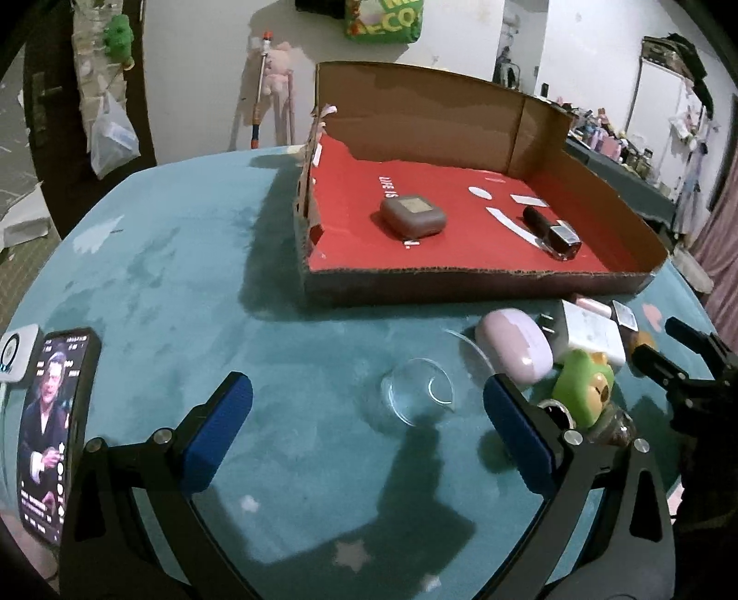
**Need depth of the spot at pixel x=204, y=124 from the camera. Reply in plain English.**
Close to 1039 mm.

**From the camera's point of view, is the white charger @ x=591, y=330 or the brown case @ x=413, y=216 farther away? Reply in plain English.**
I think the brown case.

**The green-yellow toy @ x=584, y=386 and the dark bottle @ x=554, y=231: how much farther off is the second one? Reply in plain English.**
My estimate is 123 mm.

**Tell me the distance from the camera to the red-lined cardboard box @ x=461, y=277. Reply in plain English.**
Close to 152 mm.

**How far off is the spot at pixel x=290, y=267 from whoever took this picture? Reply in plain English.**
It's about 198 mm away.

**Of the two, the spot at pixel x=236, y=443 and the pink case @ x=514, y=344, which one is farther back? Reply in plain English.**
That's the pink case @ x=514, y=344.

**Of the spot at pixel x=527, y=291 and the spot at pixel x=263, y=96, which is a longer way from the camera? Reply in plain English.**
My answer is the spot at pixel x=263, y=96.

